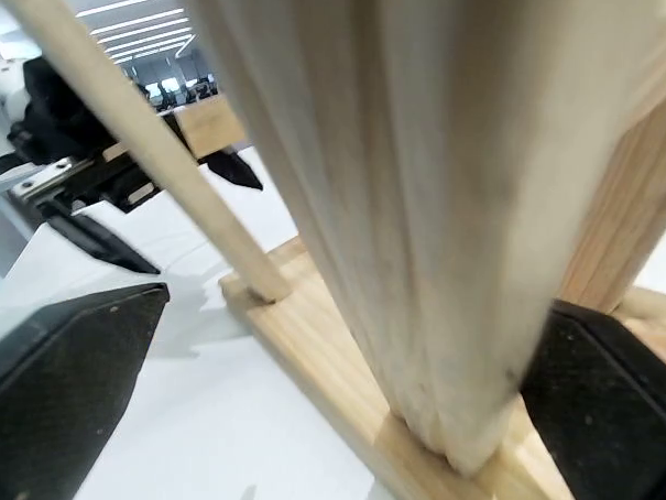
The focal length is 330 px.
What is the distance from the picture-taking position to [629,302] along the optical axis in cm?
14.8

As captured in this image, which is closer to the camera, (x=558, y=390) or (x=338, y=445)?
(x=558, y=390)

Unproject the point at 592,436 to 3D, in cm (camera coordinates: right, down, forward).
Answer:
(4.8, 3.4, 5.9)

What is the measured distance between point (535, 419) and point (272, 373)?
0.476 ft

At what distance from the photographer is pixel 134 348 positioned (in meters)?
0.080

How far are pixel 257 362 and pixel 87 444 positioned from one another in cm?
13.8

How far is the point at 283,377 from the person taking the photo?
0.184m

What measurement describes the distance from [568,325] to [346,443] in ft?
0.376

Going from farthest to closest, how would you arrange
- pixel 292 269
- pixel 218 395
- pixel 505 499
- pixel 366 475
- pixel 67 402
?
pixel 292 269 → pixel 218 395 → pixel 366 475 → pixel 505 499 → pixel 67 402

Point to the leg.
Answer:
(419, 209)

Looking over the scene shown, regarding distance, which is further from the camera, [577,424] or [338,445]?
[338,445]

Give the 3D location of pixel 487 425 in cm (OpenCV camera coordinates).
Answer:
(4.2, 4.7, 8.8)

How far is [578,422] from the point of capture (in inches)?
2.46

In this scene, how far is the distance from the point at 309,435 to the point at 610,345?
0.428 ft

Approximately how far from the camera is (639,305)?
0.479 ft

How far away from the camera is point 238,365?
7.86 inches

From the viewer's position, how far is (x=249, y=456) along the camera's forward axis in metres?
0.149

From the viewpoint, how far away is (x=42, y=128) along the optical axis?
0.658 ft
